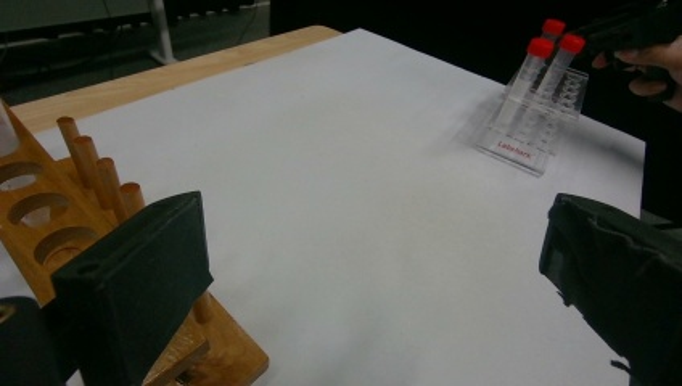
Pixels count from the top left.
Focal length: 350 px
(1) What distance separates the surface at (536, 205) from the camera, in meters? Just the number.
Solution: 0.352
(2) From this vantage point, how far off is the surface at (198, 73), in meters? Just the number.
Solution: 0.492
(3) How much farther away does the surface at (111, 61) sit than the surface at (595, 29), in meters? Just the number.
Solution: 1.251
